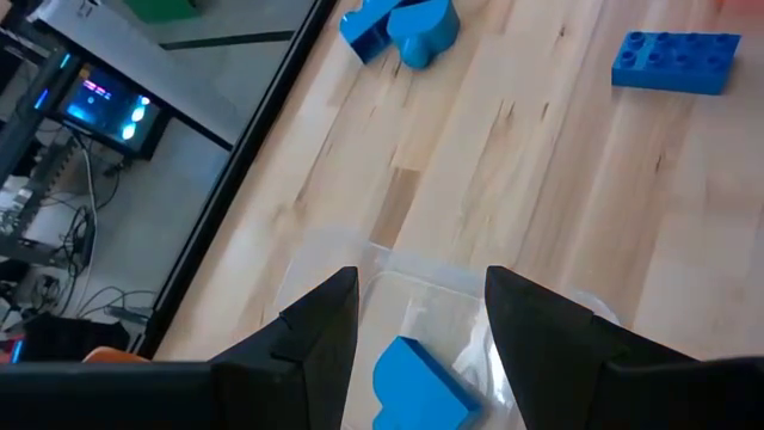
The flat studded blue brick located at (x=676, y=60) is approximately 4 cm in width.
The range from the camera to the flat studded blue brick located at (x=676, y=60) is 25 cm.
